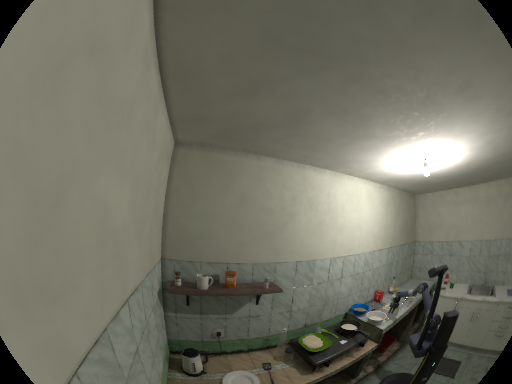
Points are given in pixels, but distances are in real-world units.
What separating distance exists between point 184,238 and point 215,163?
1.994 ft

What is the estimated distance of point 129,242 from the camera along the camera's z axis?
1.708 feet

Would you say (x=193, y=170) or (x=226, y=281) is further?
(x=193, y=170)

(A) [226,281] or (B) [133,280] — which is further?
(A) [226,281]

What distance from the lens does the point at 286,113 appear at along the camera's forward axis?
828mm

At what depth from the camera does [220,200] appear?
1297 mm

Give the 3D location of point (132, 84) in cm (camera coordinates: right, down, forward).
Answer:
(-35.6, -30.9, 35.5)

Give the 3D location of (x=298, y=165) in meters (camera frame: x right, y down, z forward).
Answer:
(0.385, -0.240, 1.560)

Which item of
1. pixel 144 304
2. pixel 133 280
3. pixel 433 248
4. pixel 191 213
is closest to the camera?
pixel 133 280

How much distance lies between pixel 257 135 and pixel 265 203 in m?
0.55

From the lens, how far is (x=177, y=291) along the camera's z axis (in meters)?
0.92

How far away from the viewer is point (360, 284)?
1.66 meters

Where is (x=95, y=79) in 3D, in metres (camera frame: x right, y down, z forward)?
(-0.313, -0.220, 0.191)

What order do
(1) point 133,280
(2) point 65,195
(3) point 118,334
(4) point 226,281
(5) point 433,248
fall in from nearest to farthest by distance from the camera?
(2) point 65,195 → (3) point 118,334 → (1) point 133,280 → (4) point 226,281 → (5) point 433,248

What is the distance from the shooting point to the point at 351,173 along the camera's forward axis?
1698 millimetres

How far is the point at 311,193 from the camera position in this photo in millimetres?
1566

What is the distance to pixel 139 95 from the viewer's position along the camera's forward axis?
1.402 feet

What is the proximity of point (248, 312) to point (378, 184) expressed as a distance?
7.036 ft

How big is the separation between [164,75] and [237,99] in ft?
1.15

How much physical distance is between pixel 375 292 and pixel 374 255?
567mm

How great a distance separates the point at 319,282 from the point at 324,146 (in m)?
1.24

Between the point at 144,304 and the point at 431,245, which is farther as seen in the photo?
the point at 431,245

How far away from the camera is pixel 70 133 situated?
0.564ft
